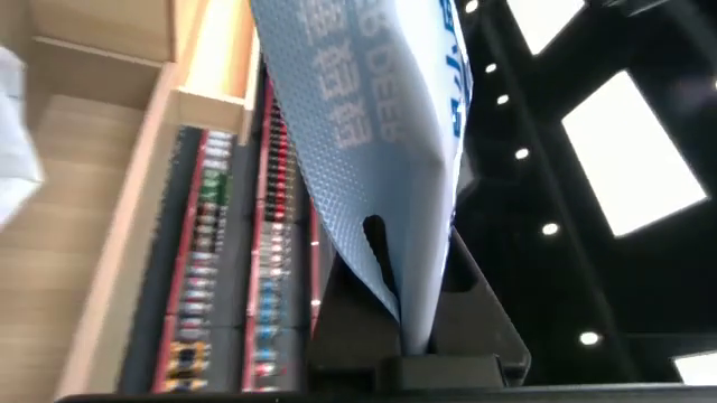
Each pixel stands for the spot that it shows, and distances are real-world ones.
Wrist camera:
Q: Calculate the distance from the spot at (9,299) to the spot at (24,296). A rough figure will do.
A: Roughly 2 centimeters in a straight line.
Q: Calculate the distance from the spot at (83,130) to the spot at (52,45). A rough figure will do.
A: Roughly 17 centimeters in a straight line.
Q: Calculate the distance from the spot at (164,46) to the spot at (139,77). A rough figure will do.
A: Roughly 11 centimeters in a straight line.
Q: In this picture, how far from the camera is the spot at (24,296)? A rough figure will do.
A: Roughly 60 centimeters from the viewpoint.
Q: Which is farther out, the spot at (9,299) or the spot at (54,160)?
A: The more distant is the spot at (54,160).
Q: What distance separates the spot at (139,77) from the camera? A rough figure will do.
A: Roughly 83 centimeters.
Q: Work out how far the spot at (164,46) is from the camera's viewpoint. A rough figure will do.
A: About 79 centimeters from the camera.
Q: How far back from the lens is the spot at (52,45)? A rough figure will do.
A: It's 74 centimeters away.
